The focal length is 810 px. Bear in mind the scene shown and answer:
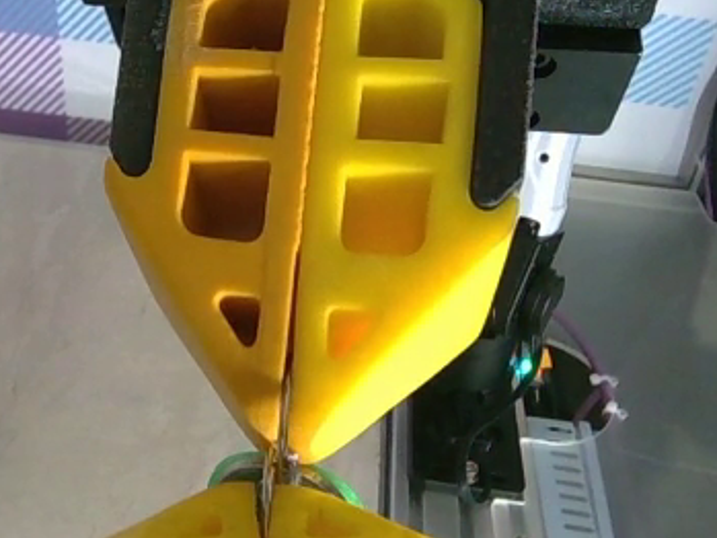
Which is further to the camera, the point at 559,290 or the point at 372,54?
the point at 559,290

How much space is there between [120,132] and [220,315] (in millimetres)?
26

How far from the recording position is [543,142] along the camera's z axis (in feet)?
1.47

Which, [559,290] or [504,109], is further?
[559,290]

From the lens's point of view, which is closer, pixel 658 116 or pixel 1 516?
pixel 1 516

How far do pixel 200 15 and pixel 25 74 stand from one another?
801 millimetres

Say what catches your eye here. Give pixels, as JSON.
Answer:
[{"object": "thin keyring", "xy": [276, 456]}]

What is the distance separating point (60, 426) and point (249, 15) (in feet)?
1.52

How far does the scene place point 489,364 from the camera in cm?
53.5

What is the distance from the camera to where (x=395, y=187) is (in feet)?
0.32

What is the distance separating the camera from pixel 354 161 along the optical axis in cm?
9.5

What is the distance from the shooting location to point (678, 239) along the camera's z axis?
764 millimetres

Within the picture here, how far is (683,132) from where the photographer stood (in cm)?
81.3

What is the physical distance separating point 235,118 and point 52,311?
0.53 meters

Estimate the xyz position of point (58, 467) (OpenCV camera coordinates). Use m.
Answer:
(-0.184, 0.122, 0.482)

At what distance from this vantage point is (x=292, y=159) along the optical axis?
0.309 feet

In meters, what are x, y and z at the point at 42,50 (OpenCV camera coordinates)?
(-0.324, -0.225, 0.786)

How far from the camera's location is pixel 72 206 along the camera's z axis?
688 millimetres
